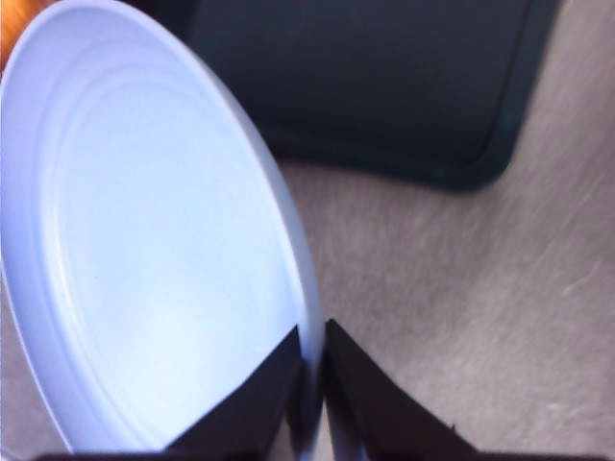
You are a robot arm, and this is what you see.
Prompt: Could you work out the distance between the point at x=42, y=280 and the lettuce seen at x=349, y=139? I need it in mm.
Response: I can't tell, because I don't see any lettuce.

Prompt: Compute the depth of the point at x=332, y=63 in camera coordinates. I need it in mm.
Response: About 265mm.

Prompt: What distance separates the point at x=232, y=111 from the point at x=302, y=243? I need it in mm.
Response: About 32mm.

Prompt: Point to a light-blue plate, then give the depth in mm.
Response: x=143, y=241, 174mm

